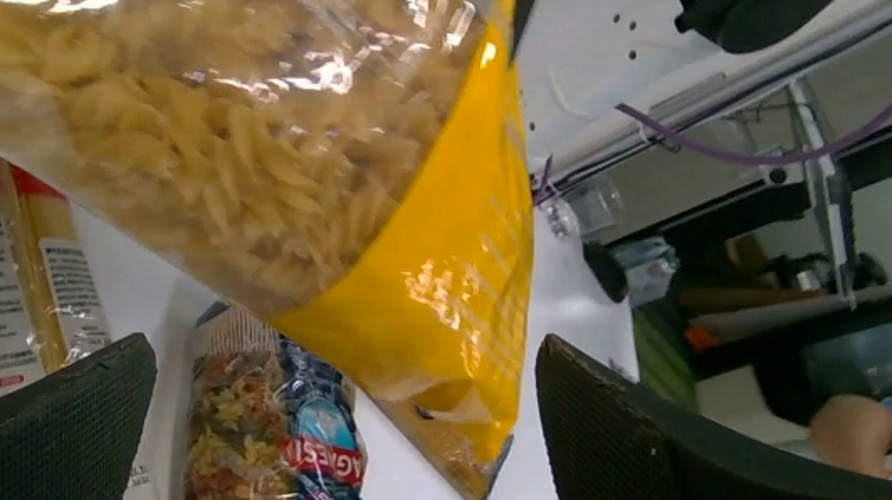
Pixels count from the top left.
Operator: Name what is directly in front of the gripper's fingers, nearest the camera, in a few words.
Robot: a clear and yellow bag of pasta
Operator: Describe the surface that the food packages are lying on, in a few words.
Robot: a white tabletop
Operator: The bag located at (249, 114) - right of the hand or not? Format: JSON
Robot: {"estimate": false}
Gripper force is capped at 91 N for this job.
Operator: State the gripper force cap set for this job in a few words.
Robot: 91 N
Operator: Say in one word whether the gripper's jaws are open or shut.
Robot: open
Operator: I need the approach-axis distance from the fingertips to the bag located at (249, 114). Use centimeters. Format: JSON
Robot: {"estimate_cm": 3.4}
